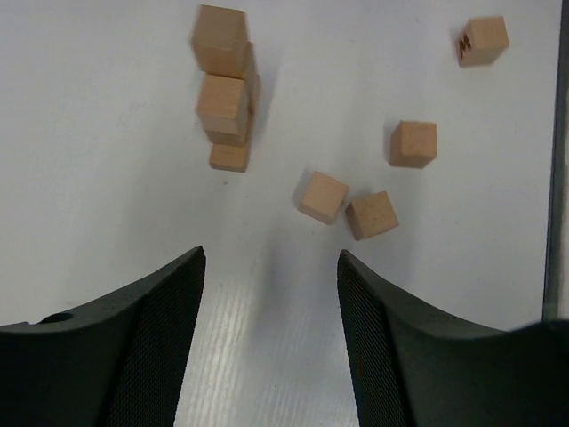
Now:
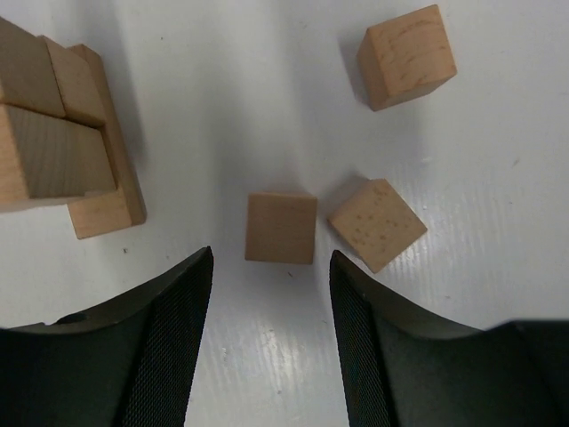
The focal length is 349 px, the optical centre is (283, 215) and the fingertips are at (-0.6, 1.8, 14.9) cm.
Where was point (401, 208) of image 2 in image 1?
[389, 209]
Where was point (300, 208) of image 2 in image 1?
[338, 187]
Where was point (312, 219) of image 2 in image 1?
[342, 194]
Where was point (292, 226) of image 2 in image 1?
[330, 194]
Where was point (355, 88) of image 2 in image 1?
[384, 152]
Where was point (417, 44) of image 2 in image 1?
[422, 136]
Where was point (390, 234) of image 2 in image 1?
[379, 219]
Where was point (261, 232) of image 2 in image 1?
[313, 191]
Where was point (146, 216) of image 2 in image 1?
[246, 169]
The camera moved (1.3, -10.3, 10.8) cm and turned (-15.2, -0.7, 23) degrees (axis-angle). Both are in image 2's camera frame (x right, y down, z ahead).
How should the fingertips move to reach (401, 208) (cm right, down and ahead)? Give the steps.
Match in image 1: (389, 209)
Lens distortion: small
Without the rotation = (389, 209) rotated by (15.2, 0.7, -23) degrees = (369, 71)
Disparity in y = 71 - 208 = -137 px
Pixels from centre = 71 - 215 = -144 px
Depth = (focal length * move down - pixels from centre * move ahead) / disparity = (349 * (-10.3) - (-144) * 10.8) / (-137) = (-3594.7 - (-1555.2)) / (-137) = -2039.5 / (-137) = 14.9 cm
Right of the camera = (x - centre x) * depth / focal length = (401 - 283) * 14.9 / 349 = 5.0 cm
Down from the camera = (y - centre y) * depth / focal length = (208 - 215) * 14.9 / 349 = -0.3 cm
Offset = (right, down, depth) - fingertips = (5.0, -0.3, 14.9) - (-0.6, 1.8, 14.9) = (5.6, -2.1, 0.0) cm
Between the fingers? no
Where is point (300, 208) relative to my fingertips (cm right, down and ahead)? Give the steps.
Match in image 1: (338, 187)
Lens distortion: small
Without the rotation = (338, 187) rotated by (15.2, 0.7, -23) degrees = (310, 70)
Disparity in y = 70 - 208 = -138 px
Pixels from centre = 70 - 215 = -145 px
Depth = (focal length * move down - pixels from centre * move ahead) / disparity = (349 * (-10.3) - (-145) * 10.8) / (-138) = (-3594.7 - (-1566)) / (-138) = -2028.7 / (-138) = 14.7 cm
Right of the camera = (x - centre x) * depth / focal length = (300 - 283) * 14.7 / 349 = 0.7 cm
Down from the camera = (y - centre y) * depth / focal length = (208 - 215) * 14.7 / 349 = -0.3 cm
Offset = (right, down, depth) - fingertips = (0.7, -0.3, 14.7) - (-0.6, 1.8, 14.9) = (1.3, -2.1, -0.2) cm
Between the fingers? maybe
